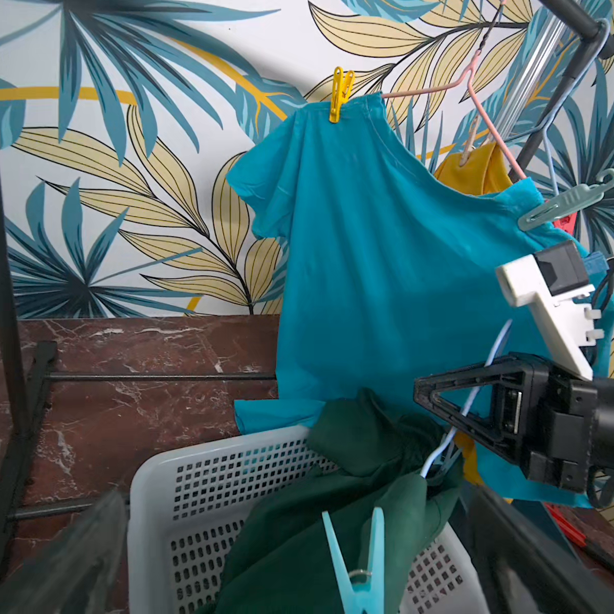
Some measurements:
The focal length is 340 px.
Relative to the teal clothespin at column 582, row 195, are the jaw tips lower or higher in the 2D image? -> Lower
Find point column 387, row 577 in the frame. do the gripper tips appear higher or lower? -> Higher
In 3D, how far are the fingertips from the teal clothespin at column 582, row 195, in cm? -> 31.5 centimetres
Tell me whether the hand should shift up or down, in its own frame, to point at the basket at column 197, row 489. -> Down
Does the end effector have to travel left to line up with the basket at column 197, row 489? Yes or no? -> Yes
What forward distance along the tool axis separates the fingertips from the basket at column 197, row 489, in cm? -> 21.6 centimetres
